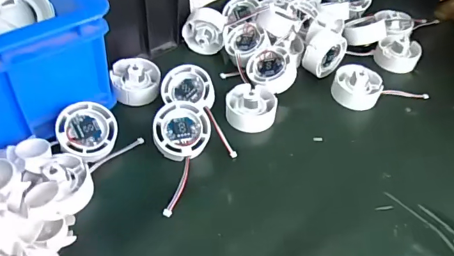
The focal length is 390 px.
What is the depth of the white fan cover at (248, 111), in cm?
42.7
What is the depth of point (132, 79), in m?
0.424
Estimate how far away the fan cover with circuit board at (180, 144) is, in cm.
36.6
